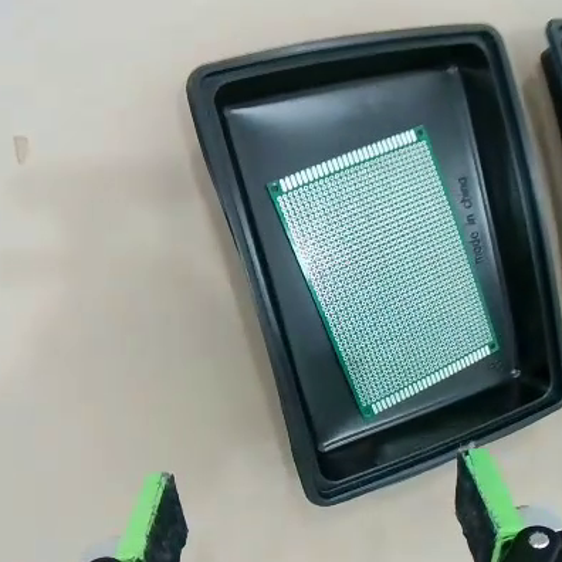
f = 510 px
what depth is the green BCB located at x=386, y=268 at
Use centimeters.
approximately 23.5 cm
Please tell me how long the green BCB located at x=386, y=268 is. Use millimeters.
approximately 118 mm
